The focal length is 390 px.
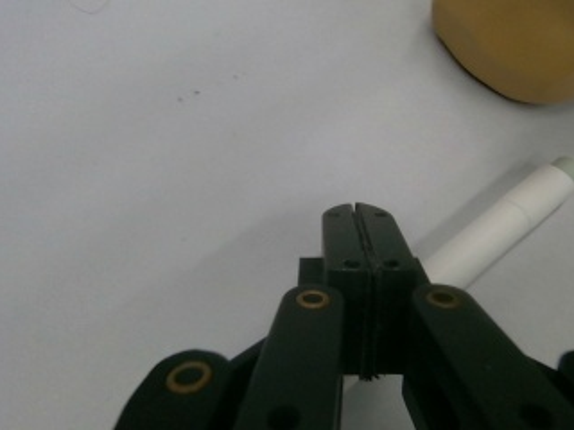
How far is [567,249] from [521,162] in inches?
1.27

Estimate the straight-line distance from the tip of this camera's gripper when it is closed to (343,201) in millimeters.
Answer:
15

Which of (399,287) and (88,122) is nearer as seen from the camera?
(399,287)

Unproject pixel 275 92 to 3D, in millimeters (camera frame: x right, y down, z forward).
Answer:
(-4, -43, 138)

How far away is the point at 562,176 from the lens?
4.72 inches

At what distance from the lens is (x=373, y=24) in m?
0.150

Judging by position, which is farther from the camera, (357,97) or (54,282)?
(357,97)

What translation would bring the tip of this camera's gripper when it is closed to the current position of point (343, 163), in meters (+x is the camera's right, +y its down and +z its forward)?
(0.001, -0.024, 0.014)

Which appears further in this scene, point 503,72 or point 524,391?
point 503,72

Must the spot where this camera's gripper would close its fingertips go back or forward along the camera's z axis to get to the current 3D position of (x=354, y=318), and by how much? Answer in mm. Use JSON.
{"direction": "back", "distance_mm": 38}

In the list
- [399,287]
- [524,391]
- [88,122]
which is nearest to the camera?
[524,391]

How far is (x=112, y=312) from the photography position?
0.360 ft

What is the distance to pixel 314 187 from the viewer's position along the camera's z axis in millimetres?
123

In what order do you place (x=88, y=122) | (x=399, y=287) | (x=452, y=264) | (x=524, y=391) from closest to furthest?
(x=524, y=391) < (x=399, y=287) < (x=452, y=264) < (x=88, y=122)

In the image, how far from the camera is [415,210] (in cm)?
12.0

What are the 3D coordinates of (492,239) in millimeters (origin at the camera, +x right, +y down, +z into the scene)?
(63, 7, 115)

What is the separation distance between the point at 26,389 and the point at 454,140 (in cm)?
14.5

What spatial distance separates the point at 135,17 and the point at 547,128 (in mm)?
158

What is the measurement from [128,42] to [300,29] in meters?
0.064

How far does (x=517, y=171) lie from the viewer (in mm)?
126

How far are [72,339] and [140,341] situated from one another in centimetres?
1.8

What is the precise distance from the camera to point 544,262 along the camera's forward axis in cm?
11.4

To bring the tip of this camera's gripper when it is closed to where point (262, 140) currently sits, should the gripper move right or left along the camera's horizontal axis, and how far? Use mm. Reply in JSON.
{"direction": "left", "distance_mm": 25}

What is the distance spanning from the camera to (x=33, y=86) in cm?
13.8

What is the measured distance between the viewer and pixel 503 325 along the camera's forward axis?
0.107 m

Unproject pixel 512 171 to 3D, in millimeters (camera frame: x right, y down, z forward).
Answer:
(76, -15, 126)
